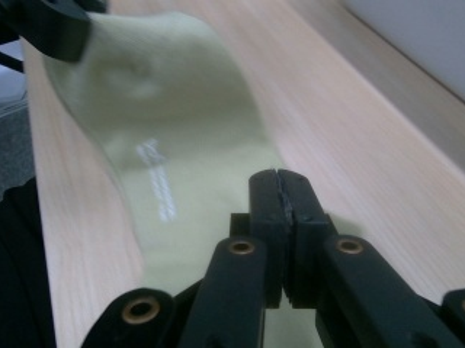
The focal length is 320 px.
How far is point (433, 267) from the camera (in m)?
0.130
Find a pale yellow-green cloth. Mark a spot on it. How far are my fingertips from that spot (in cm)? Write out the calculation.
Where the fingertips would meet: pixel (271, 192), depth: about 11.2 cm
Pale yellow-green cloth: pixel (196, 167), depth: about 16.5 cm
Ahead = object depth - fingertip depth = 16.5 - 11.2 = 5.3 cm
Right of the fingertips: about -3.5 cm
Down from the fingertips: about -1.0 cm
Straight-line distance = sqrt(ahead^2 + right^2 + down^2) = sqrt(5.3^2 + (-3.5)^2 + (-1.0)^2) = 6.4 cm
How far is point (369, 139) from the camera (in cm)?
16.6
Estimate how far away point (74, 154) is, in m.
0.178
